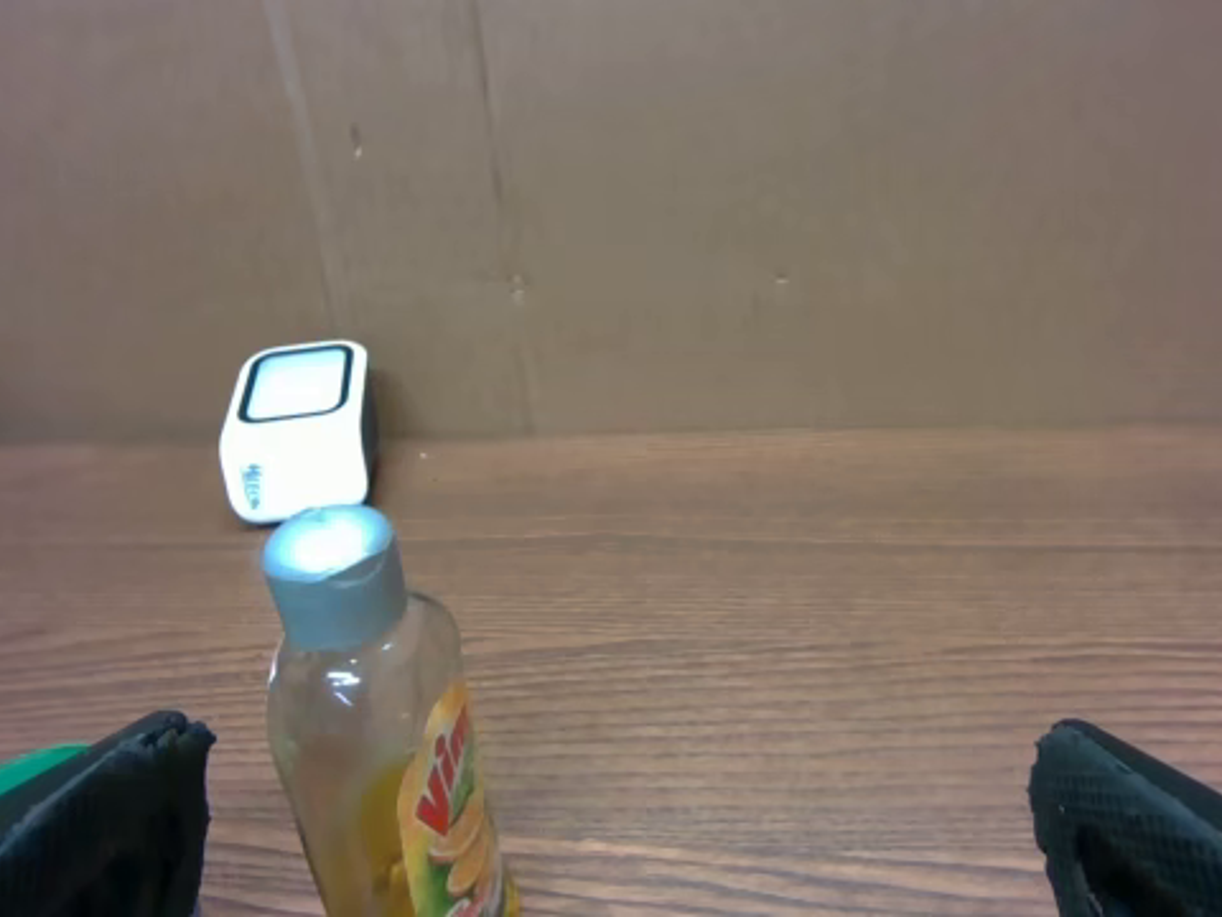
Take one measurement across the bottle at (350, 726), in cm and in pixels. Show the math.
Real size ≈ 4.9 cm
Edges: (270, 745), (466, 700)
Size in the image = √((466 - 270)² + (745 - 700)²) = 201 px
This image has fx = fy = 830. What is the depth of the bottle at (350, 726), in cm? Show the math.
Depth = focal length × real size / size in the image = 830 × 4.9 / 201 = 20.2 cm
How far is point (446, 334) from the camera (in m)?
0.64
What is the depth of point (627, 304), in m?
0.61
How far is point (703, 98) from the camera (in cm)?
54.1
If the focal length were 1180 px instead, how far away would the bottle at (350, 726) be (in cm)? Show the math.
Depth = focal length × real size / size in the image = 1180 × 4.9 / 201 = 28.8 cm
